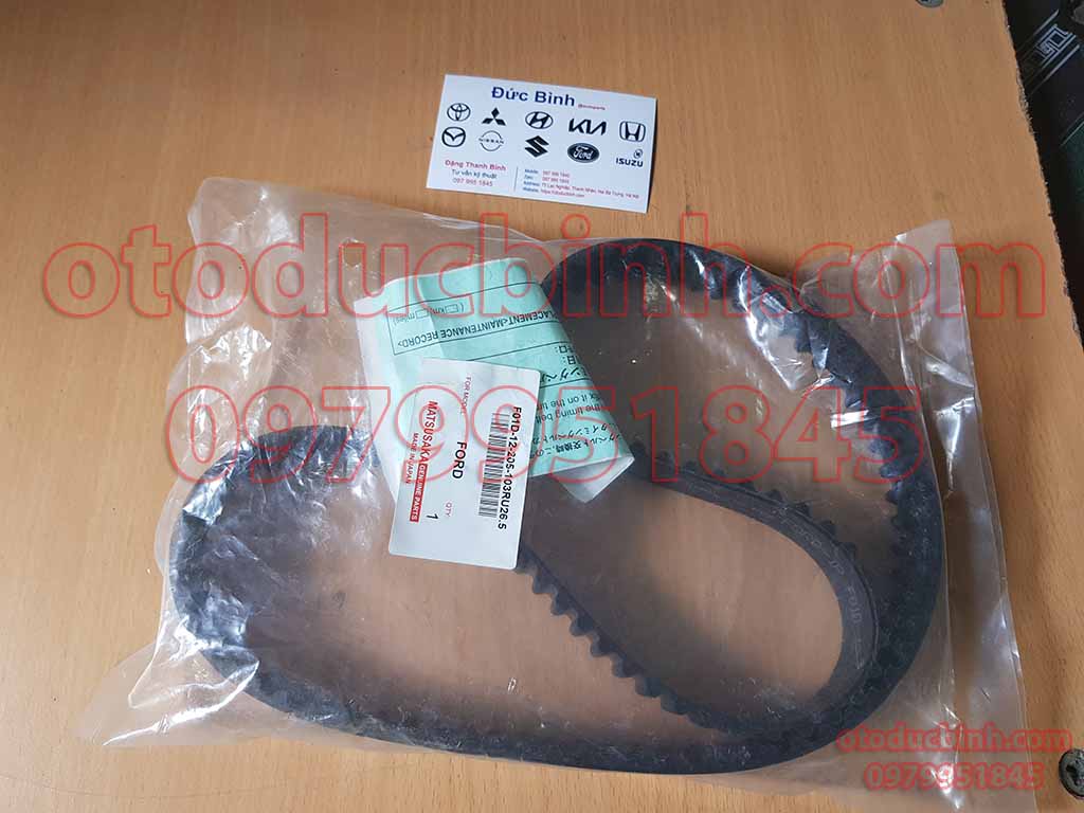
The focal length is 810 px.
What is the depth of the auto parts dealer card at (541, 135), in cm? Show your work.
Edge pixels: (433, 132), (653, 156)
Real size ≈ 9.1 cm
Size in pixels = √((653 − 433)² + (156 − 132)²) = 221 px
Depth = focal length × real size / size in pixels = 810 × 9.1 / 221 = 33.4 cm
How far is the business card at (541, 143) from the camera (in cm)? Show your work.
Edge pixels: (433, 132), (653, 156)
Real size ≈ 9.1 cm
Size in pixels = √((653 − 433)² + (156 − 132)²) = 221 px
Depth = focal length × real size / size in pixels = 810 × 9.1 / 221 = 33.4 cm
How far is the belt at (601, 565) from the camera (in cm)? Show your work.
Edge pixels: (178, 516), (943, 516)
Real size ≈ 26.6 cm
Size in pixels = 943 − 178 = 765 px
Depth = focal length × real size / size in pixels = 810 × 26.6 / 765 = 28.2 cm
